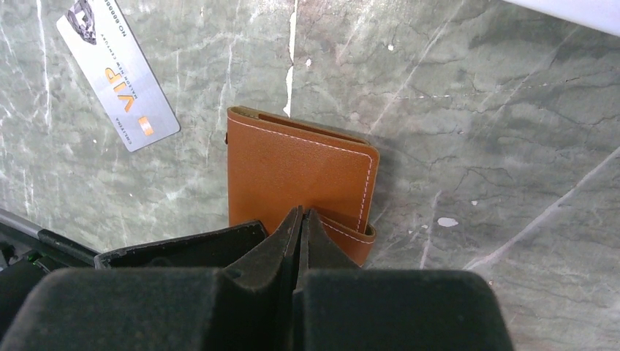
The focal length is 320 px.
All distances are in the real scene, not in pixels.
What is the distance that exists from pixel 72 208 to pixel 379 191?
27.1cm

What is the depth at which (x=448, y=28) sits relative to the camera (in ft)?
0.381

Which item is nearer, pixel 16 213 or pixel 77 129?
pixel 77 129

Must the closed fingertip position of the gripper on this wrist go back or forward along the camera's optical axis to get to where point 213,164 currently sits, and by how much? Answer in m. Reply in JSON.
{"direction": "forward", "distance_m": 0.039}

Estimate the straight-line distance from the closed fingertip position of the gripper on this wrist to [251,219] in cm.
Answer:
4.4

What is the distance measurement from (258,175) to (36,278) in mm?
280

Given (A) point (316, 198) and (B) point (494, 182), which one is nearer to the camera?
(B) point (494, 182)

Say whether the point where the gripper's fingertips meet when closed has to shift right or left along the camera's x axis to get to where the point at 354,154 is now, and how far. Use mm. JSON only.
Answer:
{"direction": "right", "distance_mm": 22}

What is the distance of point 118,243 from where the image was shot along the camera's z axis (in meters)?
0.268

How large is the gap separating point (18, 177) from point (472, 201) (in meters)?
0.370

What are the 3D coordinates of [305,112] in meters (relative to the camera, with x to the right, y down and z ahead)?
(-0.005, -0.029, 0.152)

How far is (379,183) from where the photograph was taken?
0.153 m

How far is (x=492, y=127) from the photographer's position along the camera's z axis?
12.4cm

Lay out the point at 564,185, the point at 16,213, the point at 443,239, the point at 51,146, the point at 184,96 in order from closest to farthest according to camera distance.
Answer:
the point at 564,185, the point at 443,239, the point at 184,96, the point at 51,146, the point at 16,213

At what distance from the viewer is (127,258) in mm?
118

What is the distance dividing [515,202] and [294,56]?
0.375 feet

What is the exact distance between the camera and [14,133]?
25.8 cm

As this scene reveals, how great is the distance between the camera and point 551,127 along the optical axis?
11.6cm

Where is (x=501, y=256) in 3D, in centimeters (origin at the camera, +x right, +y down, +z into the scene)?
(8.5, 3.8, 14.4)

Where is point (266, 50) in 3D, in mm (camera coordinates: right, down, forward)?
(-23, -57, 146)

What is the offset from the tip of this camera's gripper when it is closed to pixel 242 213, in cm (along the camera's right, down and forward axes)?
(-3.6, 0.4, 3.3)

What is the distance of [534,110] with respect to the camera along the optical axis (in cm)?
11.6

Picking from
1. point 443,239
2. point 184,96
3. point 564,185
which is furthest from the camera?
point 184,96

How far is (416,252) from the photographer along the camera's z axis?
0.526 feet

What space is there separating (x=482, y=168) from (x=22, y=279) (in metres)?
0.385

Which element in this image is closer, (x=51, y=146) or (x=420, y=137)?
(x=420, y=137)

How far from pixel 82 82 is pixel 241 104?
121mm
